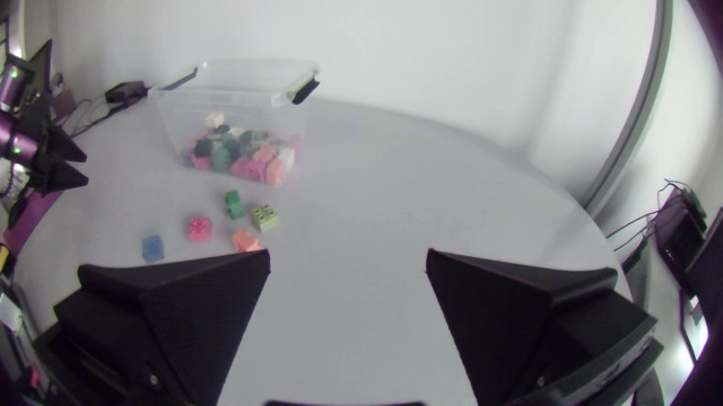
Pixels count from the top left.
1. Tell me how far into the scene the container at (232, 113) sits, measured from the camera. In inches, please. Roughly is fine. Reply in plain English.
Along the camera's viewing axis, the container at (232, 113) is 13 inches out.
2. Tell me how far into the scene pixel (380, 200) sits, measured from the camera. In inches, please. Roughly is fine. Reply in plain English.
Along the camera's viewing axis, pixel (380, 200) is 17 inches out.
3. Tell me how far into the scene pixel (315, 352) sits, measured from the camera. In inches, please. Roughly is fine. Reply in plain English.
Along the camera's viewing axis, pixel (315, 352) is 10 inches out.
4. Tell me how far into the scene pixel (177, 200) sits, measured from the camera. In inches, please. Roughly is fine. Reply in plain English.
Along the camera's viewing axis, pixel (177, 200) is 15 inches out.
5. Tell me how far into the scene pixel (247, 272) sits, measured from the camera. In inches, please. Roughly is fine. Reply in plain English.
Along the camera's viewing axis, pixel (247, 272) is 3 inches out.
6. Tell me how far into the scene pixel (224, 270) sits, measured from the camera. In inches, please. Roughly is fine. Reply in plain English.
Along the camera's viewing axis, pixel (224, 270) is 3 inches out.
